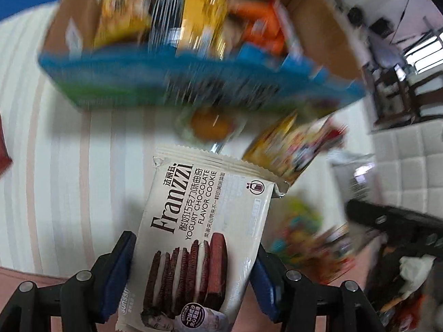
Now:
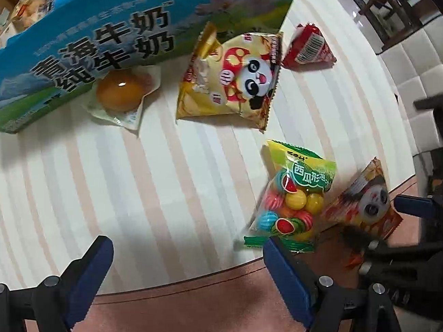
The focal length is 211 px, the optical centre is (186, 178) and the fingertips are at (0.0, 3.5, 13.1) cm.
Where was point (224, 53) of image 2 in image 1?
[294, 136]
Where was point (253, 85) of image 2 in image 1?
[298, 161]
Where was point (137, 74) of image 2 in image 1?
[226, 114]
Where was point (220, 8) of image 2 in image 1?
[299, 100]
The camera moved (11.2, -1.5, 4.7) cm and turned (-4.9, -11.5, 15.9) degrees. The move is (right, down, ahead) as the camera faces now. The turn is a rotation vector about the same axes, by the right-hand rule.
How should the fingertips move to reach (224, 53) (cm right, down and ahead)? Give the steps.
Same point in image 1: (294, 136)
Lens distortion: too large to triangulate
Depth by eye ≈ 13.6 cm
Right of the camera ≈ 2.8 cm
Down from the camera ≈ -9.4 cm
Offset = (right, down, depth) - fingertips = (2.8, -9.4, 13.6) - (0.0, 3.5, 13.1) = (2.8, -12.9, 0.5) cm
Would the fingertips close on that exact spot? no
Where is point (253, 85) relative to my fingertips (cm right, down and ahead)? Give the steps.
Same point in image 1: (298, 161)
Lens distortion: too large to triangulate
Depth by eye ≈ 14.4 cm
Right of the camera ≈ 5.1 cm
Down from the camera ≈ -7.1 cm
Offset = (right, down, depth) - fingertips = (5.1, -7.1, 14.4) - (0.0, 3.5, 13.1) = (5.1, -10.6, 1.3) cm
Would the fingertips close on that exact spot? no
